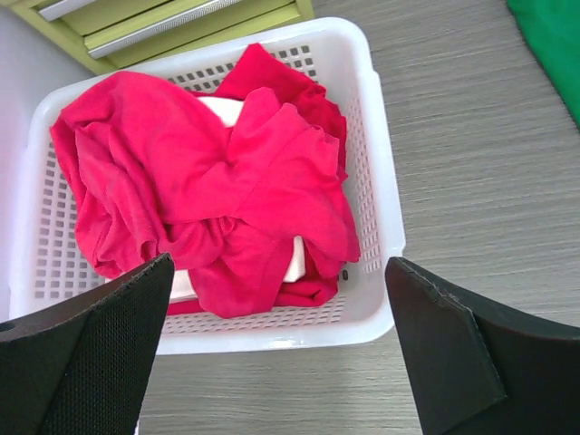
### Which half of a mirrored copy of this photo contains the part of the green cloth at (548,23), right or left?
Left.

### Which direction of camera yaw, right or left, would take the green cloth at (548,23) farther from the middle of the image?
Left.

